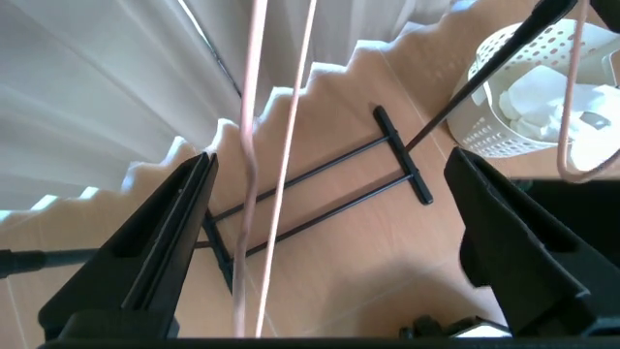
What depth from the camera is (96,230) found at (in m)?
1.189

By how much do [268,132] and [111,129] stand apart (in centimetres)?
52.8

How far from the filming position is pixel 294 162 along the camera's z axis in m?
1.187

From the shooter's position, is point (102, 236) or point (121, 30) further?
point (102, 236)

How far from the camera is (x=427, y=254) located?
110.5 centimetres

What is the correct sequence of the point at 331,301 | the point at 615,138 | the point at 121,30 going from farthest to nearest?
the point at 331,301
the point at 615,138
the point at 121,30

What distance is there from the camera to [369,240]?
3.696 feet

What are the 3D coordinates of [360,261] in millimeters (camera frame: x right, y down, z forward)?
(191, 307, 1116)

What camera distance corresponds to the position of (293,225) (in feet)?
3.777

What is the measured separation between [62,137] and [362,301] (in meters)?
1.042

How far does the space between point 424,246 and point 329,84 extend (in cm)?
70.2

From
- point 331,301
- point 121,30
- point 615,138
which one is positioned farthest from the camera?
point 331,301

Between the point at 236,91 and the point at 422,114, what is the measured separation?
69.9 centimetres

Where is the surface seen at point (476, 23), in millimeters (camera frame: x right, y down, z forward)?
(686, -609, 1267)

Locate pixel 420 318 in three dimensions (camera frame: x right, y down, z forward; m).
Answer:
(0.374, 0.472, 1.025)

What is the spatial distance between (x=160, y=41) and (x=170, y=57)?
0.066 meters

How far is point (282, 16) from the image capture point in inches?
31.07

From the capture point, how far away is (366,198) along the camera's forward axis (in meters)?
1.142

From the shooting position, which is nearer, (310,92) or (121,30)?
(121,30)

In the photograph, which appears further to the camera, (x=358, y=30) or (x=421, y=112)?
(x=421, y=112)

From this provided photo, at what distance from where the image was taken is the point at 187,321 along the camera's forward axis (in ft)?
3.625

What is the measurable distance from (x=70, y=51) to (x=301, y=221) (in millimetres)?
812

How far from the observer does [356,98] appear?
1229 millimetres
